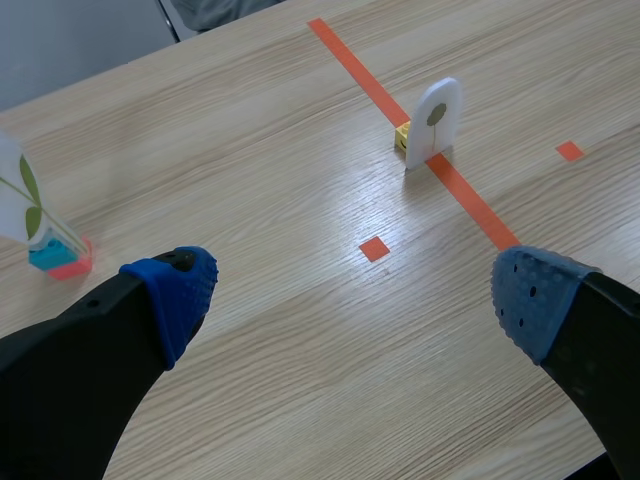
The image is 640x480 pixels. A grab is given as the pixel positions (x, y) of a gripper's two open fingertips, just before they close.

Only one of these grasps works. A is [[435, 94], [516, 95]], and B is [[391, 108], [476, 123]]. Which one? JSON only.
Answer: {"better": "B", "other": "slips"}

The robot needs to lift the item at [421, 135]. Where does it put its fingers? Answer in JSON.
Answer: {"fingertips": [[396, 106], [471, 123]]}

